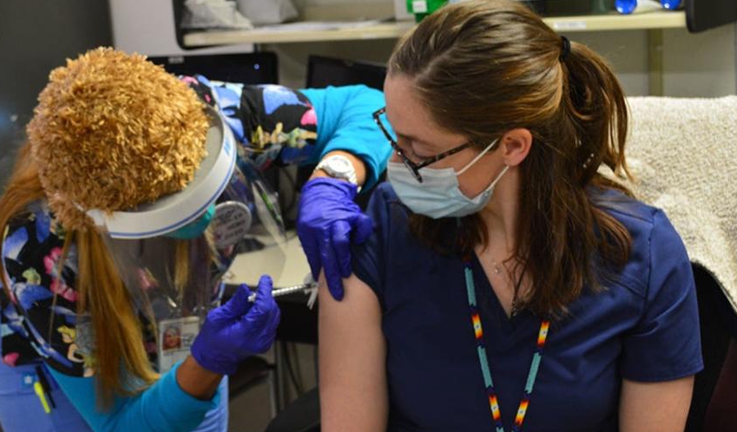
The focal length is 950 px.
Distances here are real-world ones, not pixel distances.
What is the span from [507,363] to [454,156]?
1.04ft

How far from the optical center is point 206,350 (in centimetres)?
148

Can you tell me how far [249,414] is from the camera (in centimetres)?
327

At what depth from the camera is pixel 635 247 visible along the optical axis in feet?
4.62

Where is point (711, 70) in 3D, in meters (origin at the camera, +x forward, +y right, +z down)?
(2.37, 0.85, -0.36)

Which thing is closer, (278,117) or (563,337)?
(563,337)

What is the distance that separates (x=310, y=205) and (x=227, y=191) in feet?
0.47

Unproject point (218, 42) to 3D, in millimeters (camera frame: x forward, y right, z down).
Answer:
(2615, -413, -478)

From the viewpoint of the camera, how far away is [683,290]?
141 cm

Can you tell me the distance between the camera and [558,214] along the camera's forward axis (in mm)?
1400

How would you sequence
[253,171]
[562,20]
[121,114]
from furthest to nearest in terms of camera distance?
[562,20] > [253,171] > [121,114]

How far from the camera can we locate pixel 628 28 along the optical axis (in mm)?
2135

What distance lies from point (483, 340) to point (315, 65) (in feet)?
4.67

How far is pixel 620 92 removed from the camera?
1.43 m

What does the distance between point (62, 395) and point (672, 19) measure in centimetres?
145

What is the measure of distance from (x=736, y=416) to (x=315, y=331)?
1.24 metres

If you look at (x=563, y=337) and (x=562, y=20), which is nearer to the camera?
(x=563, y=337)

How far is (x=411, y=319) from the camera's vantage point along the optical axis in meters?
1.42

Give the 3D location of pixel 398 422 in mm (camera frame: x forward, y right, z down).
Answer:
(1477, 47, 322)

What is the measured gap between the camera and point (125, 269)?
142 cm

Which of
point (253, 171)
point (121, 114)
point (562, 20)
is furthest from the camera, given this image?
point (562, 20)

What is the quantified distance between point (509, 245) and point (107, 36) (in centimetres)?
209
